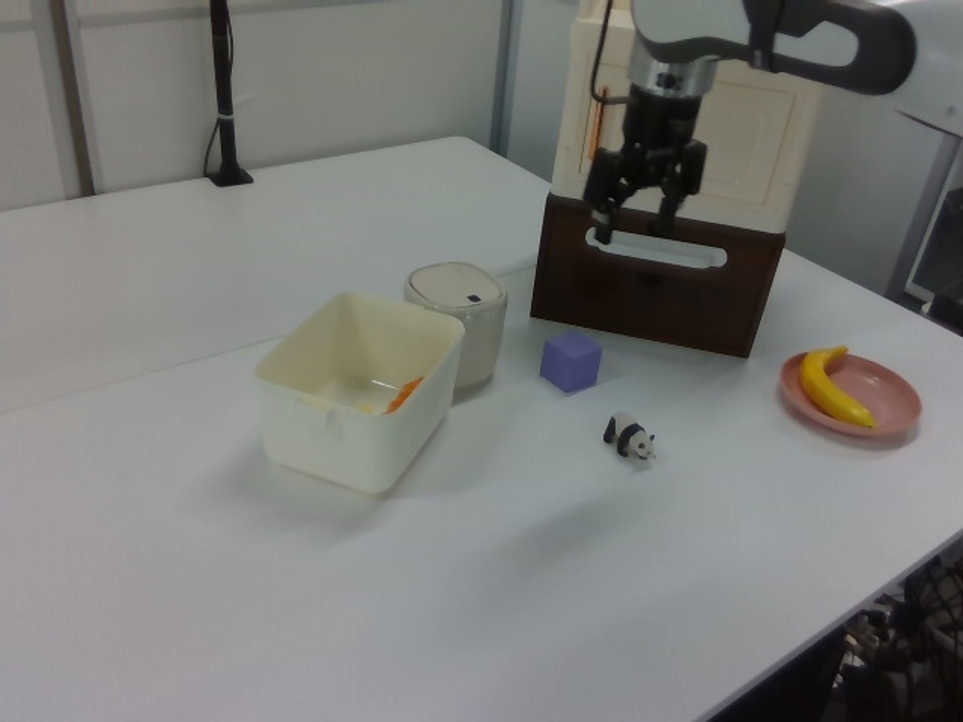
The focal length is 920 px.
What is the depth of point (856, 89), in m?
0.66
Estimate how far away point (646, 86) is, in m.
0.92
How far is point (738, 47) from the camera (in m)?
0.72
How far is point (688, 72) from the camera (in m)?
0.89
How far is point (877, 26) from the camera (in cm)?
63.7
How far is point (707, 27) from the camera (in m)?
0.73
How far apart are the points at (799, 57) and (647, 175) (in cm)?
28.8
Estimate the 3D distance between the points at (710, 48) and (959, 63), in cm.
18.8
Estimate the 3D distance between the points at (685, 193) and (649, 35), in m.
0.28
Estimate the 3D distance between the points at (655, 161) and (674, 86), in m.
0.09
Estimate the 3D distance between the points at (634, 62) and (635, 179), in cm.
11.8
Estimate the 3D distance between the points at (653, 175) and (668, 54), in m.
0.21
